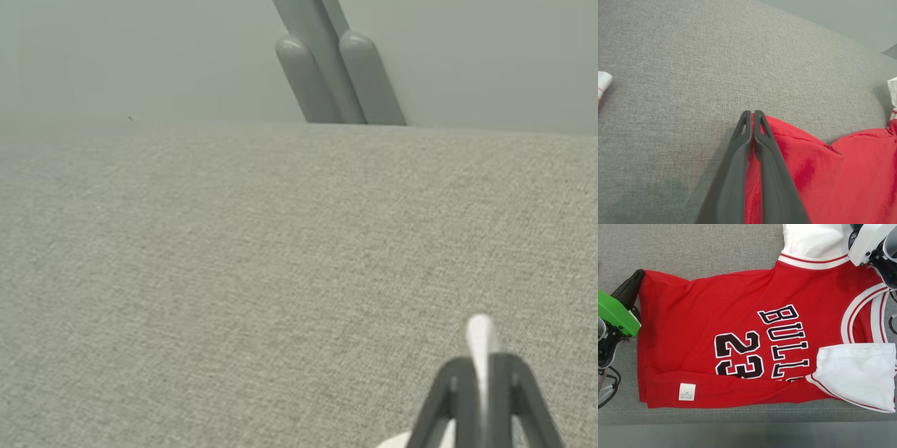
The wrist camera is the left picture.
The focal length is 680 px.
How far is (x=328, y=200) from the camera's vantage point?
0.288 metres

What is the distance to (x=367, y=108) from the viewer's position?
27.48 inches

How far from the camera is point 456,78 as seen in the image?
0.609 metres

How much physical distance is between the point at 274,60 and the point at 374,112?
110 millimetres

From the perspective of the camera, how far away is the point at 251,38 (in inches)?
27.98

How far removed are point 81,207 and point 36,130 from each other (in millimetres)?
143

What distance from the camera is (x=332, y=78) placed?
2.299 ft

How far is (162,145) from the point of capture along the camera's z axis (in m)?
0.386

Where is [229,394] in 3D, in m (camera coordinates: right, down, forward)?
(-0.022, 0.054, 0.220)

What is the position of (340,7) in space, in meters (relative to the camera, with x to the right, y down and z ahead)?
(0.039, -0.188, 0.628)

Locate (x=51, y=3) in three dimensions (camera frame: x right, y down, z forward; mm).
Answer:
(-259, -234, 842)

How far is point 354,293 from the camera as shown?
9.27 inches

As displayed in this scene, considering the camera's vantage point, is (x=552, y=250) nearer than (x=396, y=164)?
Yes

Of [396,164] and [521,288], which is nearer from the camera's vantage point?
[521,288]

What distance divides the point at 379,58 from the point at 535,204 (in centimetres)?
42.8

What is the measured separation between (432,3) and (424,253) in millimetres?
385

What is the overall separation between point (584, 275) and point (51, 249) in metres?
0.239

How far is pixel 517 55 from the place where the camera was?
0.553 meters

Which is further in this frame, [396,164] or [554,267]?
[396,164]

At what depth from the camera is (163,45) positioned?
79.2cm

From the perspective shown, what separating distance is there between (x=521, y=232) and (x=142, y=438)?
142 millimetres
